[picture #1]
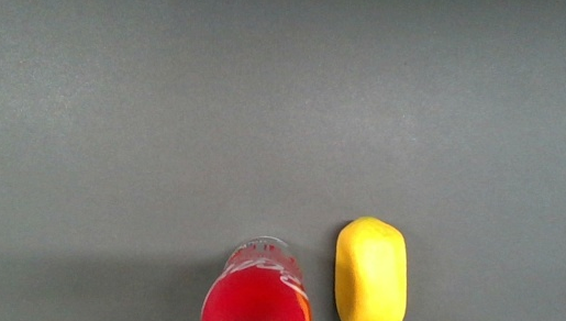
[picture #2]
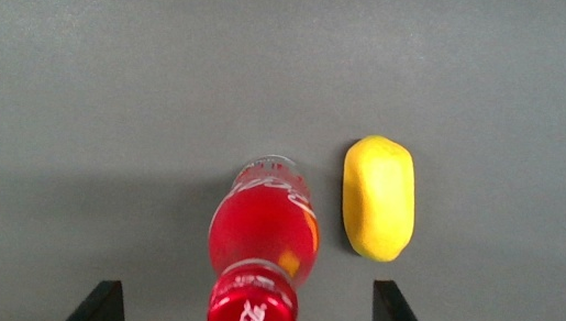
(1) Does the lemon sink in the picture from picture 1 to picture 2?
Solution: No.
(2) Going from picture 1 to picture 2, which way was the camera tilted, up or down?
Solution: Down.
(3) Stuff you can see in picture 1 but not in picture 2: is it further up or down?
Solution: Up.
